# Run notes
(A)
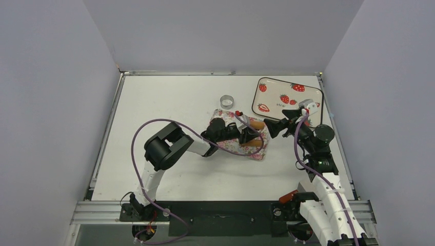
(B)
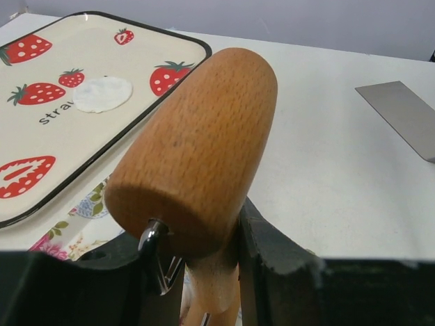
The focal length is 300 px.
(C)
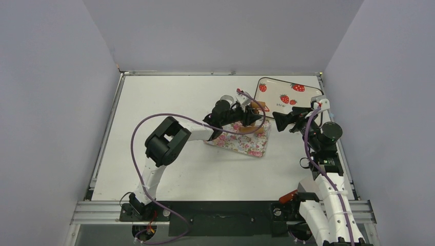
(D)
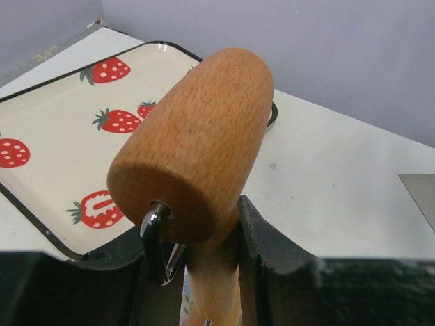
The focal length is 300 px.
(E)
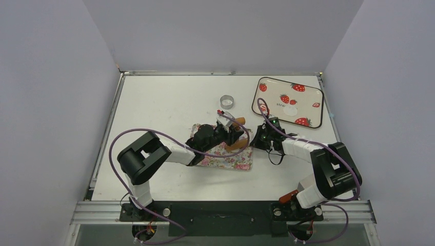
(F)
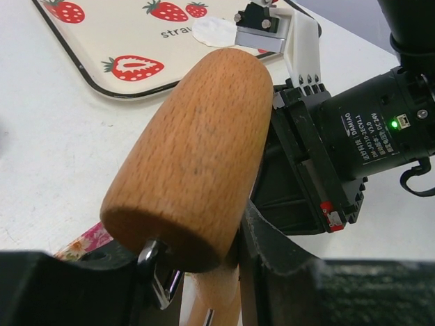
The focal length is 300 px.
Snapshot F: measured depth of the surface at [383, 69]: 17.7 inches
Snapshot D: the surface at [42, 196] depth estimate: 12.3 inches
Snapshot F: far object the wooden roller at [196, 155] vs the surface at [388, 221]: the surface at [388, 221]
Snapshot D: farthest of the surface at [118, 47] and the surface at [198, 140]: the surface at [118, 47]
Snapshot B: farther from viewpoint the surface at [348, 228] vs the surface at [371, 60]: the surface at [371, 60]
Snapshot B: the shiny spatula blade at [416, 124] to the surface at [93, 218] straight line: 14.4 inches
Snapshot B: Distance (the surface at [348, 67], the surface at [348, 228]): 10.8 inches
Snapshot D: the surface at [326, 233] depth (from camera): 13.6 inches
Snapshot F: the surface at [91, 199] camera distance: 10.1 inches
